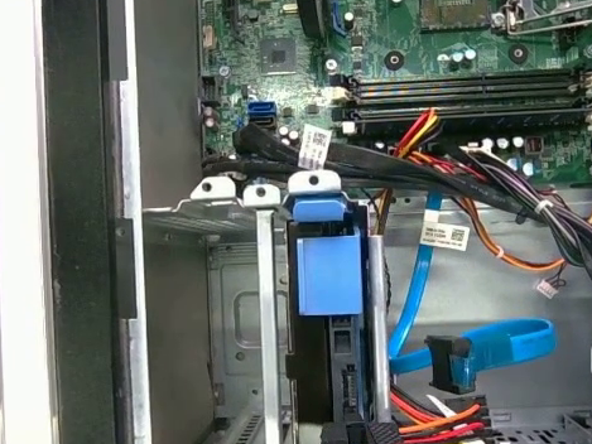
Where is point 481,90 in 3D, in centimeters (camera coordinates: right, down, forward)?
(11.0, -7.8, 29.4)

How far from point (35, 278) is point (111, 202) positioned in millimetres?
221

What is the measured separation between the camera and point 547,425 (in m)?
0.293

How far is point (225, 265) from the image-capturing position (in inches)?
12.67

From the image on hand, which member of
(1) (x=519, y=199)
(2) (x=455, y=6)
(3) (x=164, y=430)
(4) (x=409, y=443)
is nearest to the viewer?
(4) (x=409, y=443)

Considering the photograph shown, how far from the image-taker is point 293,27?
1.040 feet

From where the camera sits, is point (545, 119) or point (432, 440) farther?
point (545, 119)

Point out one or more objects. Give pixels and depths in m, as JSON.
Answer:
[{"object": "disk", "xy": [328, 278], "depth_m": 0.165}]

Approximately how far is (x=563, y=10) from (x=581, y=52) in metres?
0.028

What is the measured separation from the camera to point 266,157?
25.5cm

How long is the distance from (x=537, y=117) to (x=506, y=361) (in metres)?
0.155

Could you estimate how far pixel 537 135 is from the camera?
11.65 inches

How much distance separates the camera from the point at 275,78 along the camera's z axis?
315 mm

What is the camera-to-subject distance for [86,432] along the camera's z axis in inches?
6.02

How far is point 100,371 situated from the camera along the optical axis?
0.154 m

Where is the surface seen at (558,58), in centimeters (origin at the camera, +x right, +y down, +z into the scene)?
(15.9, -9.9, 29.8)
